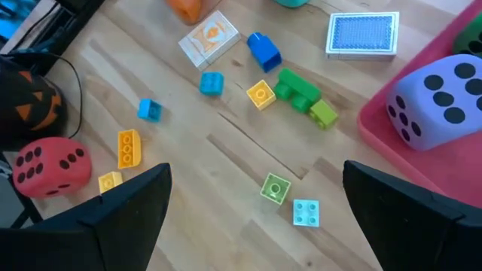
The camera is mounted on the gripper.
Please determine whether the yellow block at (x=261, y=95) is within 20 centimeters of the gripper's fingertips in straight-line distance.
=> no
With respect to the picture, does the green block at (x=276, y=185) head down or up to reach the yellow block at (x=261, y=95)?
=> up
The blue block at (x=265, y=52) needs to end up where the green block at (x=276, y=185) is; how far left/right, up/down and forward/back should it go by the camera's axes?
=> 1.2 centimeters to the right, 19.1 centimeters down, 3.3 centimeters back
